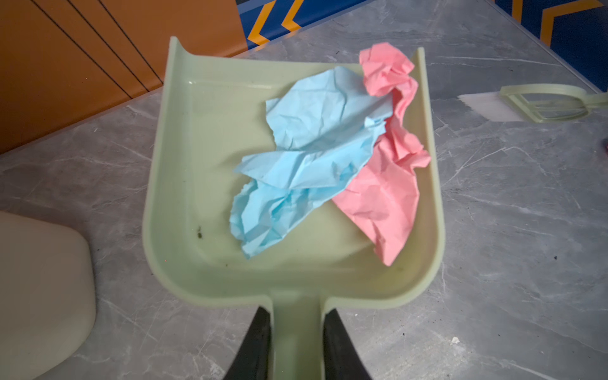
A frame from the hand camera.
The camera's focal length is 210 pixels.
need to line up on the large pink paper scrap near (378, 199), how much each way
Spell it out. Four centimetres right and three centimetres up.
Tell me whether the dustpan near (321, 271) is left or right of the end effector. Right.
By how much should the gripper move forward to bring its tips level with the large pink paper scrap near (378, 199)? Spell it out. Three centimetres.
